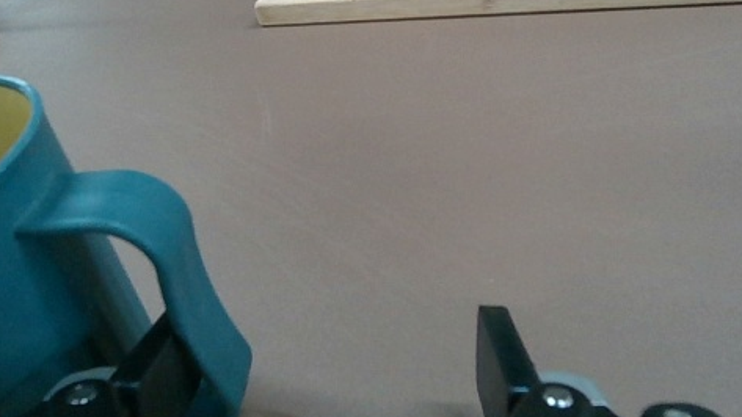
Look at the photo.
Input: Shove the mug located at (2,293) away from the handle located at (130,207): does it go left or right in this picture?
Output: Left.
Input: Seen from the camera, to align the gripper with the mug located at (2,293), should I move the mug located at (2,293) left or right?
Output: Right.
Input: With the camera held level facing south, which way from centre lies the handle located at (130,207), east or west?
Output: East.
